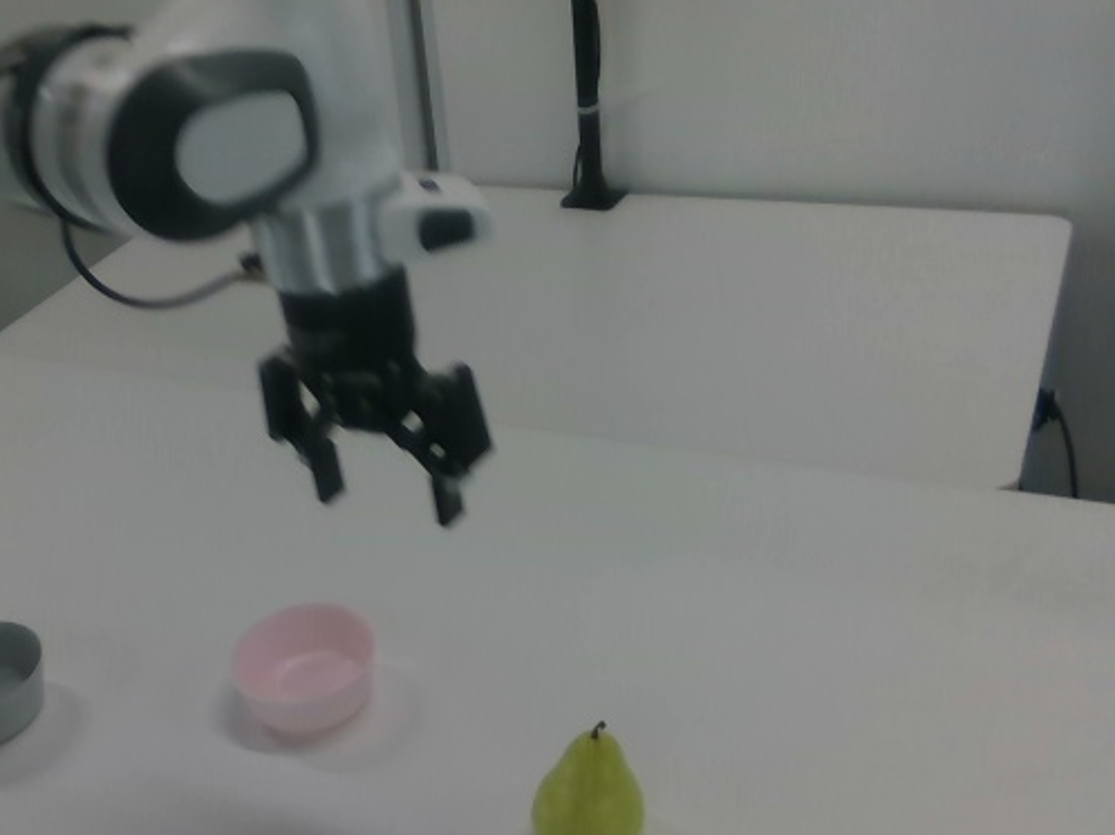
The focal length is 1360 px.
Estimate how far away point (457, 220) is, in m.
0.733
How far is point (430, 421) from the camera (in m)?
0.799
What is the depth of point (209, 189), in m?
0.634
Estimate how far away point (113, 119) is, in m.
0.614
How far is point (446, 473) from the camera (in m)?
0.791
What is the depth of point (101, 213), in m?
0.655
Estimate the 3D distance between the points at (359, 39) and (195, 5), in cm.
8.7
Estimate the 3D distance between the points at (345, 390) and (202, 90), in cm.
22.7
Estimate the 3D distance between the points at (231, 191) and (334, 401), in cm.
18.6
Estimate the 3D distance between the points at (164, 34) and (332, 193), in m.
0.118
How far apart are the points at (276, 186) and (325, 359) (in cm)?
12.1
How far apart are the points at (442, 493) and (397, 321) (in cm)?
11.0
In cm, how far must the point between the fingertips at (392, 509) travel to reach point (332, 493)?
4.4
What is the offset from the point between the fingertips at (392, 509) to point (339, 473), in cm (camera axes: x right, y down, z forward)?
-3.5, -2.3, 2.1
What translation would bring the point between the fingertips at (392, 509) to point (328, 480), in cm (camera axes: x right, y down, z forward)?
-4.1, -1.8, 1.2
